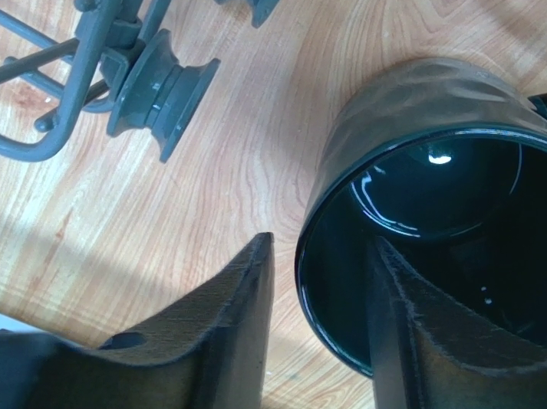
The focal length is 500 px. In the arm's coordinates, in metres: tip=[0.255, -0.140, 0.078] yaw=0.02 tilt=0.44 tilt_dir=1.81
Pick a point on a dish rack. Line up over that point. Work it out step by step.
Dish rack: pixel (149, 90)
Where the gripper would land: (319, 248)
Gap right in the picture ≈ -0.037 m
Gap up in the picture ≈ 0.052 m
Picture right, in the arm's axes = (cos(yaw), sin(yaw)) = (cos(0.02), sin(0.02)) = (1.000, 0.020)
Picture up, in the arm's axes = (-sin(yaw), cos(yaw)) = (-0.020, 1.000)
Move = gap right × picture right + gap up × picture up = -0.037 × (1.000, 0.020) + 0.052 × (-0.020, 1.000) = (-0.038, 0.051) m
Goal = tip + move = (0.255, -0.140) + (-0.038, 0.051) = (0.217, -0.089) m
Distance to move = √((-0.038)² + 0.051²) = 0.064 m
Lined up before the move (within 0.02 m)? 0.064 ≥ 0.02, so no
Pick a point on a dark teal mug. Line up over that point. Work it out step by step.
Dark teal mug: pixel (456, 177)
Where the gripper would land: (319, 248)
Gap right in the picture ≈ 0.047 m
Gap up in the picture ≈ 0.002 m
Picture right, in the arm's axes = (cos(yaw), sin(yaw)) = (cos(0.02), sin(0.02)) = (1.000, 0.020)
Picture up, in the arm's axes = (-sin(yaw), cos(yaw)) = (-0.020, 1.000)
Move = gap right × picture right + gap up × picture up = 0.047 × (1.000, 0.020) + 0.002 × (-0.020, 1.000) = (0.047, 0.003) m
Goal = tip + move = (0.255, -0.140) + (0.047, 0.003) = (0.302, -0.137) m
Distance to move = √(0.047² + 0.003²) = 0.047 m
Lined up before the move (within 0.02 m)? 0.047 ≥ 0.02, so no
